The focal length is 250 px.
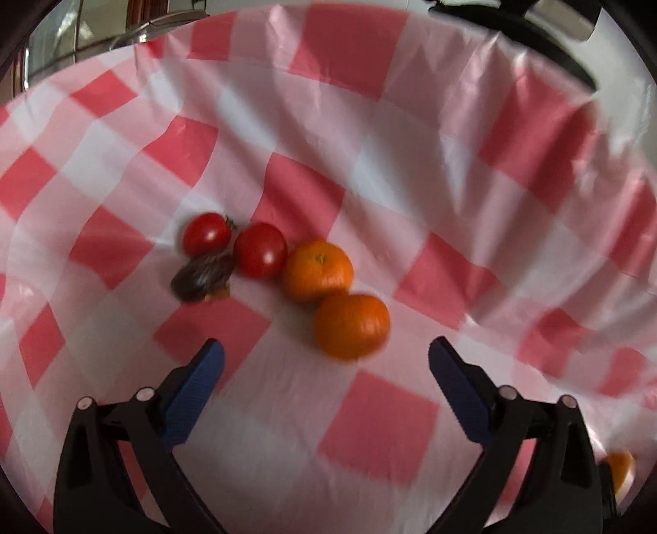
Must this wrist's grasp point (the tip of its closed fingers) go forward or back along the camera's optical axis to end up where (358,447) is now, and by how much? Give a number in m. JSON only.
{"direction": "back", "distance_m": 0.026}

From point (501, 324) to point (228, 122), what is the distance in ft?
0.806

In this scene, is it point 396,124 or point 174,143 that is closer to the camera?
point 396,124

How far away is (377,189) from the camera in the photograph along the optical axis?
0.137 m

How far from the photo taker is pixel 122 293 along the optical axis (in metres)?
0.135

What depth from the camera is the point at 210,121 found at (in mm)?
155

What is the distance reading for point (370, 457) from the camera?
0.101 m

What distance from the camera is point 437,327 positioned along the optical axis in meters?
0.159

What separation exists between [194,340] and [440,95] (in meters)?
0.180

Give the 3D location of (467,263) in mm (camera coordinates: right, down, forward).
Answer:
(87, -4, 140)

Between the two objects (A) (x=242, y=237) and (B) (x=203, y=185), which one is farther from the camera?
(B) (x=203, y=185)

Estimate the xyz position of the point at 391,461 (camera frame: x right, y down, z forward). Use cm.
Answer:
(3.3, 9.9, 10.0)

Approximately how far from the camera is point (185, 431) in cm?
6.2

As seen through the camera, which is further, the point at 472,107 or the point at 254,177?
the point at 254,177

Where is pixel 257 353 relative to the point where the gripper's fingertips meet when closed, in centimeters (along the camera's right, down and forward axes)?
(-3.9, 1.2, 0.0)

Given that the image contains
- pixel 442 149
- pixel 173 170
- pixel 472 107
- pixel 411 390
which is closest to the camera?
pixel 472 107

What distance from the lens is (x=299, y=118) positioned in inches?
4.99

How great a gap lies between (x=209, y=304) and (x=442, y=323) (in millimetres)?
156

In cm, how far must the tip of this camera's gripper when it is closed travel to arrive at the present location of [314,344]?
1.5

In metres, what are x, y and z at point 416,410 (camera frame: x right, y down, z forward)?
(0.050, 0.079, 0.121)

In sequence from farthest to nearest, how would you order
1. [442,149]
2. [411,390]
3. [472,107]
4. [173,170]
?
[173,170], [411,390], [442,149], [472,107]

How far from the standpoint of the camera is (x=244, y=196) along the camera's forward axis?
0.172m

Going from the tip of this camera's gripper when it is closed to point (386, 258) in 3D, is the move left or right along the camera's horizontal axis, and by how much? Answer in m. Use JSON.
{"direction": "right", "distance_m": 0.038}

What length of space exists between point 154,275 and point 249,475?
142 mm

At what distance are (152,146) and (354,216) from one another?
6.64 inches

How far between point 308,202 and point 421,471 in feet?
0.573

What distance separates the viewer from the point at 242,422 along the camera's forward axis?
0.104 meters
